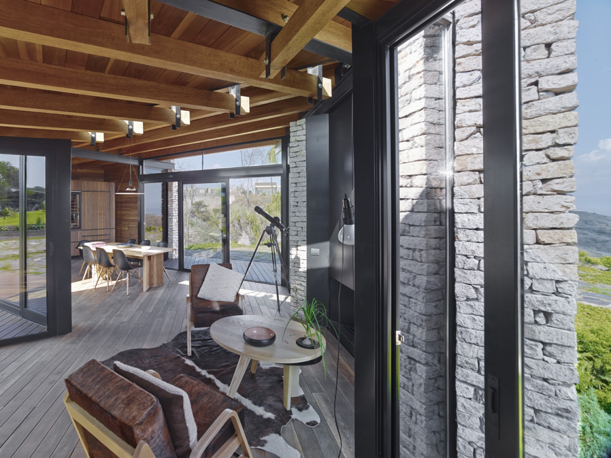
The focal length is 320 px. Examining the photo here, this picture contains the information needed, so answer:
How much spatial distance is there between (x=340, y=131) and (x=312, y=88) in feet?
2.83

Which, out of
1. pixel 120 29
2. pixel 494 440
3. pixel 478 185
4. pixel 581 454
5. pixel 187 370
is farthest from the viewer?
pixel 187 370

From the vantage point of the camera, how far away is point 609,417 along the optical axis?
2.53 ft

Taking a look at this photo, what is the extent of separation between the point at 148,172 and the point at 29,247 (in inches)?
190

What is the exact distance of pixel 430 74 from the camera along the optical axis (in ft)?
5.37

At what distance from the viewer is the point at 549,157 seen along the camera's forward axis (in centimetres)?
94

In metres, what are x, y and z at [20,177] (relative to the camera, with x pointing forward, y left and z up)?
(4.14, 3.67, 0.66)

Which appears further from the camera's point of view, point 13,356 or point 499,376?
point 13,356

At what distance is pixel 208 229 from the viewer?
24.9 ft

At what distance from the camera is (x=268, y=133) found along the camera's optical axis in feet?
20.7

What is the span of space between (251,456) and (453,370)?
1150 millimetres

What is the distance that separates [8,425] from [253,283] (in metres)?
4.68

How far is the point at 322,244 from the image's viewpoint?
4.53 meters

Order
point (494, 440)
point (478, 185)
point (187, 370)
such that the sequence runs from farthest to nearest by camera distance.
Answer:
point (187, 370) > point (478, 185) > point (494, 440)

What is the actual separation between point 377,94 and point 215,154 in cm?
640

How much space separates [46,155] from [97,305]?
103 inches

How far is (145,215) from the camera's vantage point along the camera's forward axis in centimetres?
891

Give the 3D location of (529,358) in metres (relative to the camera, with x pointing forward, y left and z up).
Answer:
(0.96, -0.67, -0.39)

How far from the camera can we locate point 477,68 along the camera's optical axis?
1320 mm

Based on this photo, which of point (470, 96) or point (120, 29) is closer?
point (470, 96)

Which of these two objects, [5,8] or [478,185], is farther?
[5,8]

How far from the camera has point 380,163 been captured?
1540 millimetres

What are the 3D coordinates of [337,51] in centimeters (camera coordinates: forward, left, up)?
(217, -22, 120)
